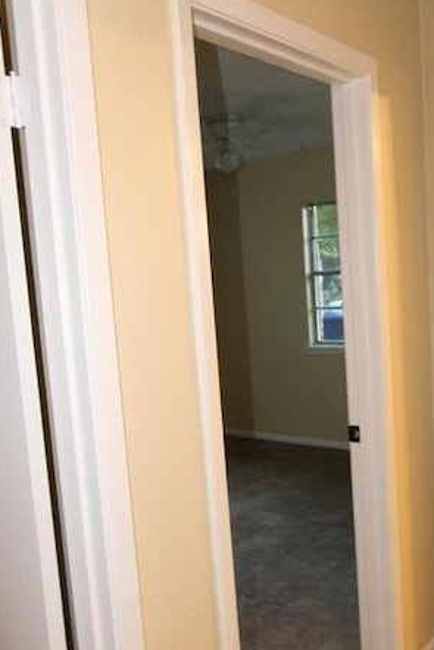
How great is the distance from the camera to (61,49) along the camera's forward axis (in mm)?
1047

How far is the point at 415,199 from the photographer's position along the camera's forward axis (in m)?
1.98

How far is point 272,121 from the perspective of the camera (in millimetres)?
4283

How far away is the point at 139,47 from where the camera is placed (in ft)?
3.83

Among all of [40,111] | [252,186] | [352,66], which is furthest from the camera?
[252,186]

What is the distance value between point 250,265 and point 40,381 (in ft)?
15.3

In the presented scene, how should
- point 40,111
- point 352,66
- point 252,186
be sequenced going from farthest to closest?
1. point 252,186
2. point 352,66
3. point 40,111

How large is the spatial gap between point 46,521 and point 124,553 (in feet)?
0.54

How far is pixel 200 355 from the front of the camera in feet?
4.14

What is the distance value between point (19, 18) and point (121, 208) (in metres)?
0.36

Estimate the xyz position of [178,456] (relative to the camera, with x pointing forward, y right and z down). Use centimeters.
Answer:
(122, -7, 28)

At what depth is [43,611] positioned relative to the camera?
1.15 metres

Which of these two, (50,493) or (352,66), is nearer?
(50,493)

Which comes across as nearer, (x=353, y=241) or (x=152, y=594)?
(x=152, y=594)

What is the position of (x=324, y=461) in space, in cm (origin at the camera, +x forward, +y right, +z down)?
(494, 96, 120)

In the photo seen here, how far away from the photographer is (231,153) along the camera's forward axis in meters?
4.62

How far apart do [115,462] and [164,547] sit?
0.24 m

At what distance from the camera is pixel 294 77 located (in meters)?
3.27

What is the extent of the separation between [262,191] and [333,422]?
2306mm

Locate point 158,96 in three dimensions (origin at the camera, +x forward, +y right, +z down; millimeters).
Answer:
(1198, -110, -456)

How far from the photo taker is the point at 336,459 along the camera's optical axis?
16.2ft

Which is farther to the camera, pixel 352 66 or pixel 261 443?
pixel 261 443

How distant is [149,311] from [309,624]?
1.95 m
